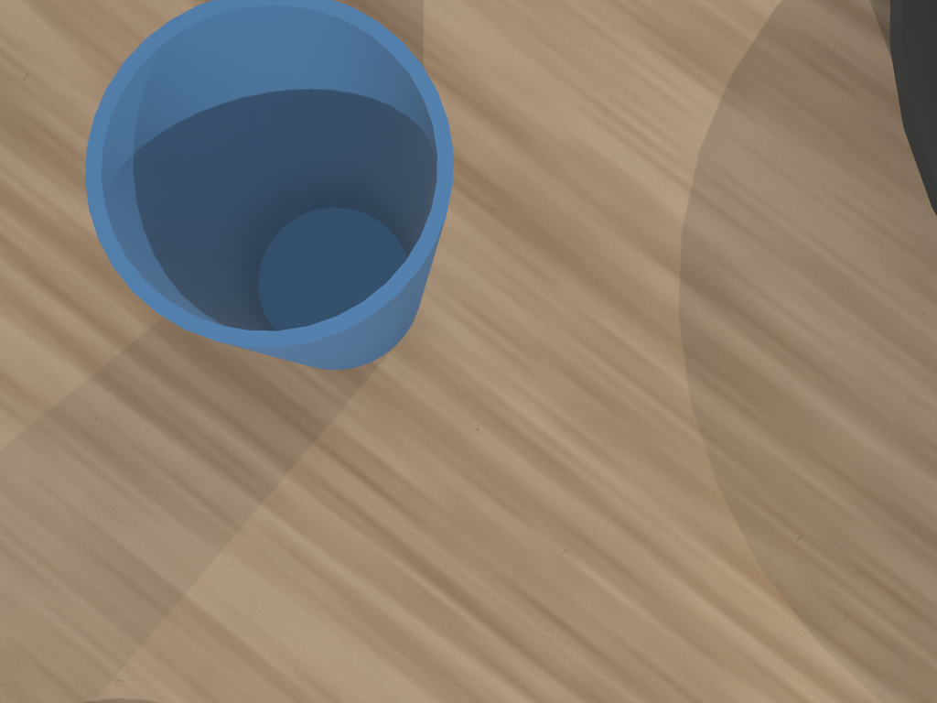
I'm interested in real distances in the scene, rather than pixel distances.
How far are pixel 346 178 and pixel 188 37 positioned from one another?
0.284 feet

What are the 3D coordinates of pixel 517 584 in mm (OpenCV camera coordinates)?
(13, 62, 332)

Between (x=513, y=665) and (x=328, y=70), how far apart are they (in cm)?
16.4

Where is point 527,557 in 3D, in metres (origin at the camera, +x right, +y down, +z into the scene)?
(0.016, 0.055, 0.333)

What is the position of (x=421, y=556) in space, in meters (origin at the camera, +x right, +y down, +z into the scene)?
(-0.013, 0.055, 0.333)

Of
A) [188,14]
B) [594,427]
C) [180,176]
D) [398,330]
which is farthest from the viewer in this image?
[594,427]

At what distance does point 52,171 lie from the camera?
1.141 ft

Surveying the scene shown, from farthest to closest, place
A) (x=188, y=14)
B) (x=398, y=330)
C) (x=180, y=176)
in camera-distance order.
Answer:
1. (x=398, y=330)
2. (x=180, y=176)
3. (x=188, y=14)

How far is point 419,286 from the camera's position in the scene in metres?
0.26

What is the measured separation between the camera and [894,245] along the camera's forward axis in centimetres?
34.5

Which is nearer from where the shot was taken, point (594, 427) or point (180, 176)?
point (180, 176)

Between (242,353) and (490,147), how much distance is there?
90 mm

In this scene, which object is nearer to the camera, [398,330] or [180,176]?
[180,176]

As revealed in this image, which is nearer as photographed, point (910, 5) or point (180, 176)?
point (180, 176)

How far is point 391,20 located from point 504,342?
98 millimetres

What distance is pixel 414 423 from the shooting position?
13.31 inches

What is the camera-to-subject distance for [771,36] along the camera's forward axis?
35.3 centimetres

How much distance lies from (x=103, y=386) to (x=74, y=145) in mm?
69

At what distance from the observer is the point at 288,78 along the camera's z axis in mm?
264

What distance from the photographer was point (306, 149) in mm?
302

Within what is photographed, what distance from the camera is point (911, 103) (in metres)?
0.30

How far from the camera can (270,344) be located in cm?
22.5

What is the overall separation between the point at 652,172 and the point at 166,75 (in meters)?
0.15
